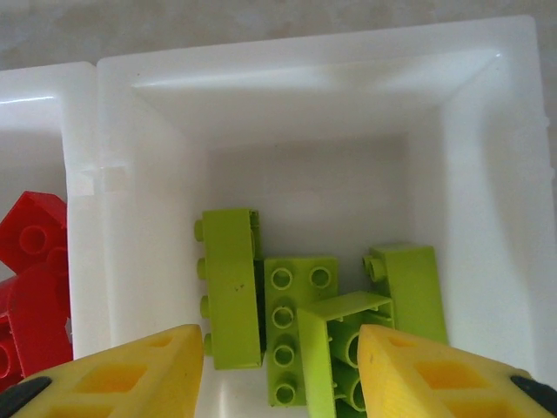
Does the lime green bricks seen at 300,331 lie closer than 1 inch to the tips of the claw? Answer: No
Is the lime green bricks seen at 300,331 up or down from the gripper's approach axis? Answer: Down
